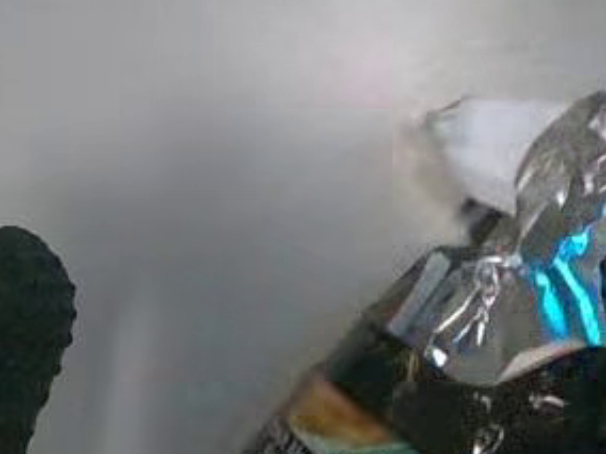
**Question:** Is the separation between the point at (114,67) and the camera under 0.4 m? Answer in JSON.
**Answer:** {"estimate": true}

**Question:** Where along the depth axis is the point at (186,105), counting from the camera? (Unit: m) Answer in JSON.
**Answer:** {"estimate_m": 0.165}

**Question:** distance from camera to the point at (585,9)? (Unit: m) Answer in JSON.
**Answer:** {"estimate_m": 0.151}

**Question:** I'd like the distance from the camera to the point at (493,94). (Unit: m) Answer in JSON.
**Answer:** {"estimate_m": 0.151}

